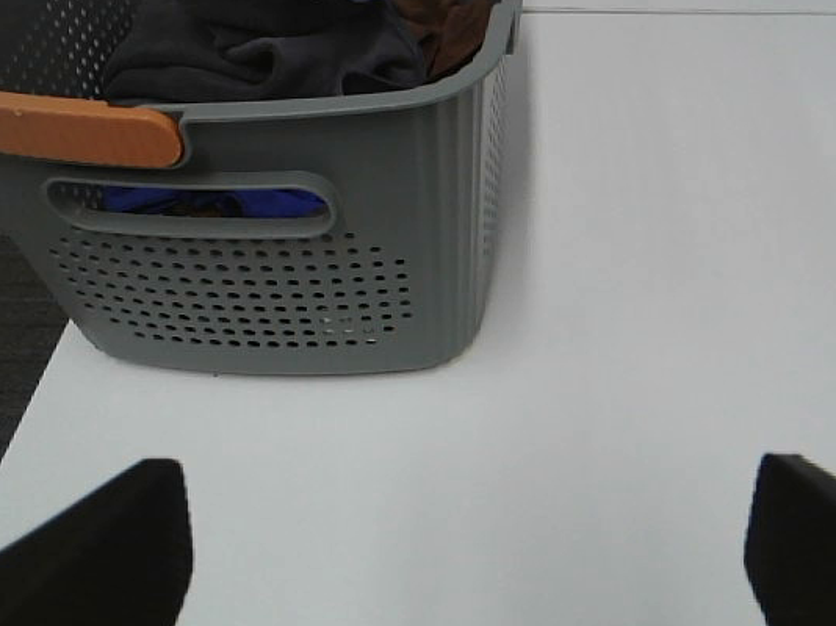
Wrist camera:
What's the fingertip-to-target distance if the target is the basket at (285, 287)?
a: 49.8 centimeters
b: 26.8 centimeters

b

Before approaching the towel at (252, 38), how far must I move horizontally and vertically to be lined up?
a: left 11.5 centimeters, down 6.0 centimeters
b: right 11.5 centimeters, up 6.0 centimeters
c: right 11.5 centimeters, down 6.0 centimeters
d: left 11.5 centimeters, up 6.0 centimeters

d

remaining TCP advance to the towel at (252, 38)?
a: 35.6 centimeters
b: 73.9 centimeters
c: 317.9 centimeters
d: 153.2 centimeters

a

